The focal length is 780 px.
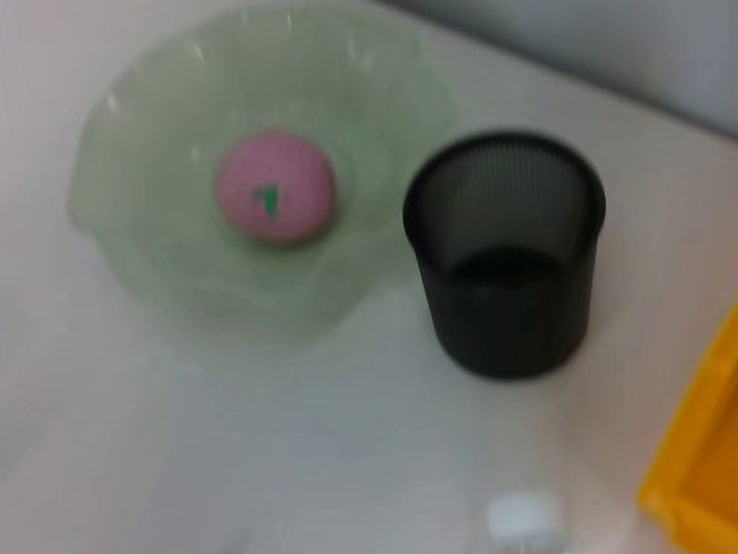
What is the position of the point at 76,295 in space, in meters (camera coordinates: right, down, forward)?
(-0.169, 0.011, 0.458)

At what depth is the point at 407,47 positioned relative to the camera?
45.0 cm

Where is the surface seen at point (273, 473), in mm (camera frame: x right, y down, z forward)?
(-46, 96, 382)

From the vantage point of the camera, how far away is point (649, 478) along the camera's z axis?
306 mm

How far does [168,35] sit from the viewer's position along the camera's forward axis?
22.09 inches

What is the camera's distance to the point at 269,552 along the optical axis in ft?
1.19

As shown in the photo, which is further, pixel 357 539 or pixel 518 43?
pixel 518 43

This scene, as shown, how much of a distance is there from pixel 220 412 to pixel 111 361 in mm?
74

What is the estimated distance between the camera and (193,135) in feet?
1.61

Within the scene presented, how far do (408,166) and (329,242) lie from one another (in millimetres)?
63

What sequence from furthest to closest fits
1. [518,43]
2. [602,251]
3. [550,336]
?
[518,43] > [602,251] > [550,336]

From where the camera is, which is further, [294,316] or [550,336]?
[294,316]

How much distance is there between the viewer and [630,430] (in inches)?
14.22

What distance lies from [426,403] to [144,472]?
14.5 centimetres

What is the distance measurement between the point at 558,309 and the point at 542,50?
24.6cm

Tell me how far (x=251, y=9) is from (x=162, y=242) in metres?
0.16

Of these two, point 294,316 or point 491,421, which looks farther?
point 294,316

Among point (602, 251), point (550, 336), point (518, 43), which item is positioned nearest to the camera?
point (550, 336)

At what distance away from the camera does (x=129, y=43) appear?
22.21 inches

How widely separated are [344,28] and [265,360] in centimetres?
20.9

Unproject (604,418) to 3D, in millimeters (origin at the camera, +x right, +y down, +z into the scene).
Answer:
(111, 66, 366)

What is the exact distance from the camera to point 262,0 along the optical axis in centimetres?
56.3

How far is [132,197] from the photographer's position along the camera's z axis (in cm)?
44.8
